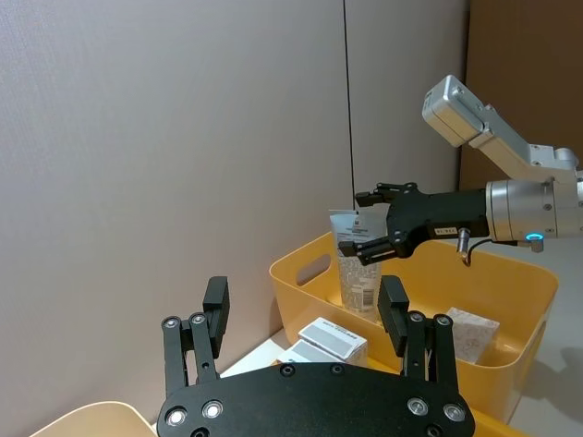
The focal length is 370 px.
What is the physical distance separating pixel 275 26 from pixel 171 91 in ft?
0.544

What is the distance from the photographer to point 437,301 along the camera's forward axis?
20.95 inches

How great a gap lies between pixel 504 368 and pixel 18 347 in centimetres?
40.7

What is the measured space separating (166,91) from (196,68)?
0.141ft

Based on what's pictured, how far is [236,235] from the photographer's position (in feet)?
1.507

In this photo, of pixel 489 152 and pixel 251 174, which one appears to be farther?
pixel 251 174

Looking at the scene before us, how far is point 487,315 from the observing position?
0.485 metres

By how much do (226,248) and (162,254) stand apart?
0.281 ft

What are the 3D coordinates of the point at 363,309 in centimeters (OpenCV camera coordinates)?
(9.6, 12.2, 48.4)

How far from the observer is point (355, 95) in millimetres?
579

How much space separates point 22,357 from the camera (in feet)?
1.021

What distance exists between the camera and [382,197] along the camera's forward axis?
43.4cm

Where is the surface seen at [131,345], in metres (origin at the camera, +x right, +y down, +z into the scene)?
(-0.170, 0.135, 0.384)

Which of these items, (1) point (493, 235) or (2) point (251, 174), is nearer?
(1) point (493, 235)

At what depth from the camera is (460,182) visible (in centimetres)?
93.4

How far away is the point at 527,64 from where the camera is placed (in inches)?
29.71

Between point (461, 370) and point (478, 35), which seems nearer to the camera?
point (461, 370)

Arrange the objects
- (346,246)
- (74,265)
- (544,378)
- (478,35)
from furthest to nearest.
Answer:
(478,35) > (544,378) > (346,246) > (74,265)

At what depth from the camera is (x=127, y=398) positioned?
0.391 m

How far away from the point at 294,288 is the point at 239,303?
0.094m

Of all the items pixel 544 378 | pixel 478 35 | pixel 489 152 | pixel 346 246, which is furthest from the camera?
pixel 478 35

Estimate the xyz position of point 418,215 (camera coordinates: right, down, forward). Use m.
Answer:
(0.128, -0.003, 0.368)

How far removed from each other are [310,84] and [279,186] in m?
0.148
